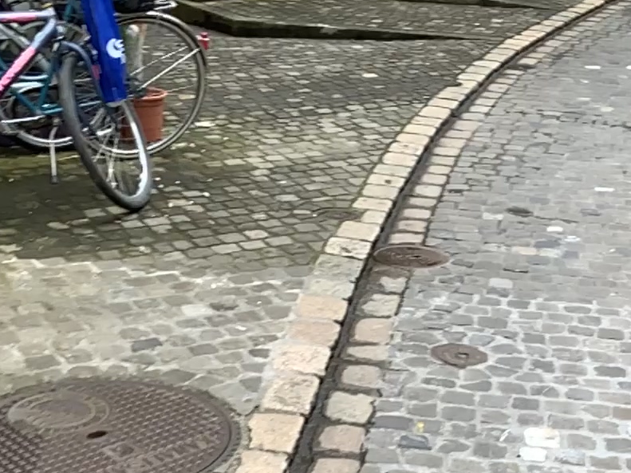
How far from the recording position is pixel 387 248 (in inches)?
192

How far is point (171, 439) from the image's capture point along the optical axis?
3.23m

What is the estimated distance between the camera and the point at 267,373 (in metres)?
3.65

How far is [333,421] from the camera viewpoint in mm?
3463

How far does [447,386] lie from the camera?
12.3ft

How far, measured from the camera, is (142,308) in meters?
4.13
